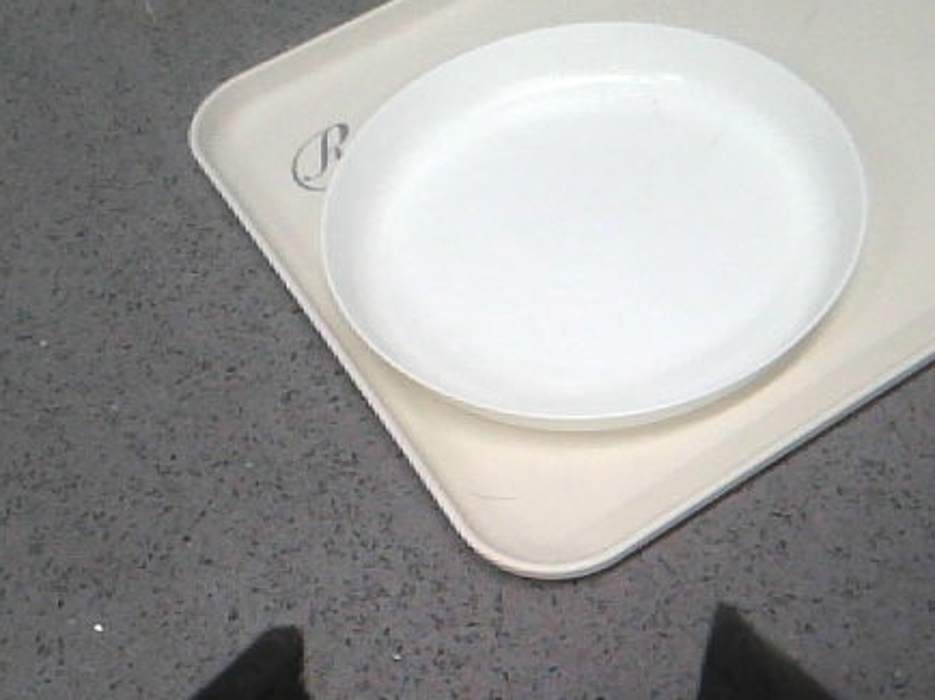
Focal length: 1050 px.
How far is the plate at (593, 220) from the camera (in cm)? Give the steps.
Real size ≈ 18.1 cm
Edges: (324, 226), (862, 226)
Apparent size = 862 - 324 = 538 px
Depth = focal length * real size / apparent size = 1050 * 18.1 / 538 = 35.3 cm
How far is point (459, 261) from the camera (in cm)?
37.4
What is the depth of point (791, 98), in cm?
37.7
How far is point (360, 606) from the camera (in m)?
0.310
